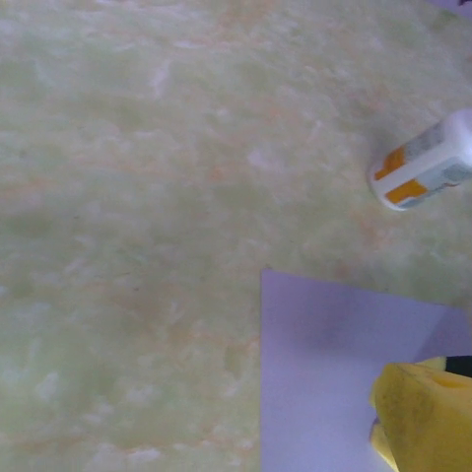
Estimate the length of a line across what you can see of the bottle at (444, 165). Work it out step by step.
Physical size ≈ 4.7 cm
Endpoints: (426, 130), (455, 185)
Size in the image = √((455 − 426)² + (185 − 130)²) = 62 px
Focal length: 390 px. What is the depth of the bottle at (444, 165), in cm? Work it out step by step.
Depth = focal length × physical size ÷ size in the image = 390 × 4.7 ÷ 62 = 29.6 cm
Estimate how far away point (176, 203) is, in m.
0.269
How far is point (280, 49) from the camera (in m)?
0.367
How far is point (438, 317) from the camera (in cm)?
31.4
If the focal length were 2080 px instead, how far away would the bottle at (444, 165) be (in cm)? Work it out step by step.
Depth = focal length × physical size ÷ size in the image = 2080 × 4.7 ÷ 62 = 157.7 cm
